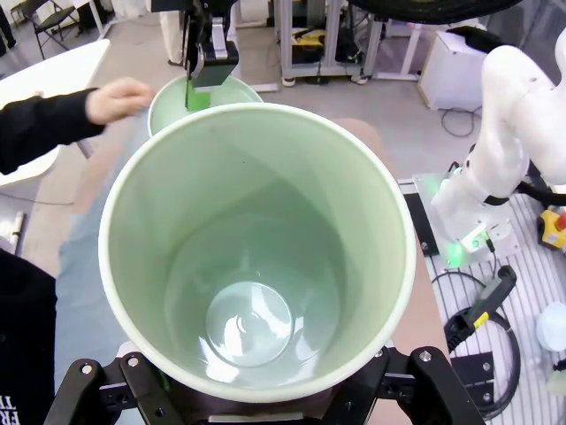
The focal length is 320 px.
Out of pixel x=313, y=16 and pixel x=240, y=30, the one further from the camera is pixel x=240, y=30.
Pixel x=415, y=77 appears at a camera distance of 2.07 meters.
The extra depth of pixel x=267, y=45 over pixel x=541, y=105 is 1.99 meters.
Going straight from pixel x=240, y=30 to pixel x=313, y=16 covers 0.76 meters.
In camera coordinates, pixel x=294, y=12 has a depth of 2.20 meters.
